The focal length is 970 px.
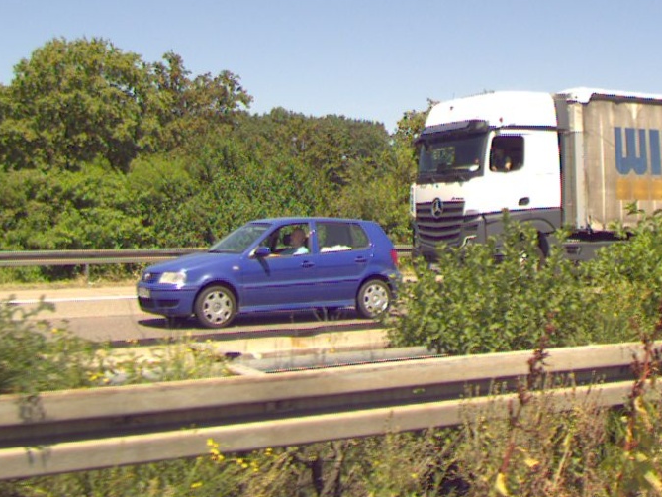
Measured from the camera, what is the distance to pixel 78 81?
2293 inches

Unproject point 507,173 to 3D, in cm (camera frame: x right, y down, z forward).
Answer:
(369, -150, 2027)

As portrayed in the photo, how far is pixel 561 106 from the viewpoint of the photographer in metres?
20.2

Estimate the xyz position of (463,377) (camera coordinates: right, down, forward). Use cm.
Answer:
(61, 57, 448)

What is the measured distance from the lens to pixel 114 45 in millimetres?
61006

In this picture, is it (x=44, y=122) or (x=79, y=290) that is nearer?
(x=79, y=290)

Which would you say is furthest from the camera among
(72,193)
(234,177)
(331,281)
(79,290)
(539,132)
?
(234,177)

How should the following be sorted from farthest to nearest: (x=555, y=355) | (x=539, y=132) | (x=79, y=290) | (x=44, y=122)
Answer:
(x=44, y=122), (x=539, y=132), (x=79, y=290), (x=555, y=355)

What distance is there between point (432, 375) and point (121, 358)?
146cm

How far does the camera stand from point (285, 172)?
93.1 ft

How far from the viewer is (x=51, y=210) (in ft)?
82.3

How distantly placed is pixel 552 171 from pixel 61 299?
32.9ft

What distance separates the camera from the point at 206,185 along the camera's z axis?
88.0 feet

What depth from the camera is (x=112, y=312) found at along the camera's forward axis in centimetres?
1383

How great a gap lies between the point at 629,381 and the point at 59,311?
1065cm

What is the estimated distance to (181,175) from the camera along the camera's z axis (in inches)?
1058

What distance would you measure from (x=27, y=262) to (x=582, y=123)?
13566 mm

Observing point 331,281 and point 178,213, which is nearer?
point 331,281

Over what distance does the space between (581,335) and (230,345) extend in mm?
1888

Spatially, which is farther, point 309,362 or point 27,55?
point 27,55

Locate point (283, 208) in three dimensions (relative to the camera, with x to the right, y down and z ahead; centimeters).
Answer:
(-133, -112, 2756)

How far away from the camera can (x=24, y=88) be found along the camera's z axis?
5630 centimetres

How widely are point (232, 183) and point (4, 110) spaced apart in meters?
33.7
